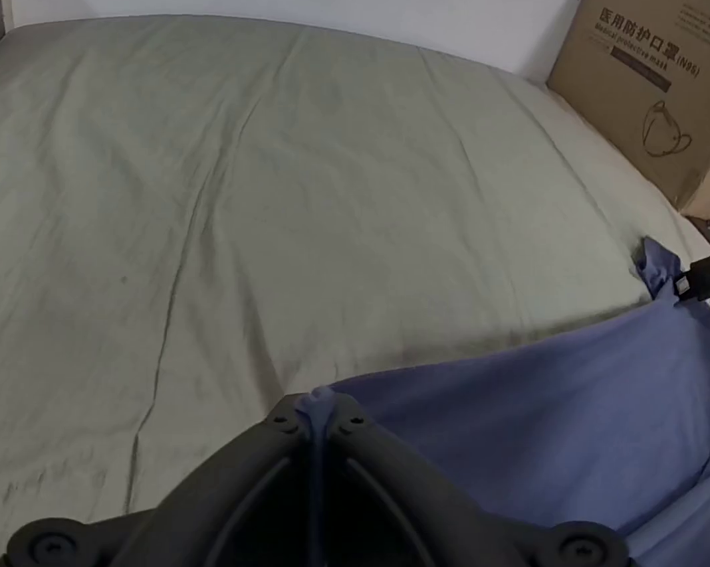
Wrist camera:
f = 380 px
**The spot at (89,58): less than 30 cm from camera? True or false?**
False

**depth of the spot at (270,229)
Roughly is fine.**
Close to 28 cm.

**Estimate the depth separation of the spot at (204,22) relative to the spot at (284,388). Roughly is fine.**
Roughly 40 cm.

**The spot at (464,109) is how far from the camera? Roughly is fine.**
Roughly 57 cm from the viewpoint.

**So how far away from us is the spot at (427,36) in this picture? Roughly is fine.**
82 cm, roughly.

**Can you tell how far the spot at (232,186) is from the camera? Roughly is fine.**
It's roughly 30 cm from the lens.

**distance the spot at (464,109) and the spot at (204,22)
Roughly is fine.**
Looks like 56 cm.

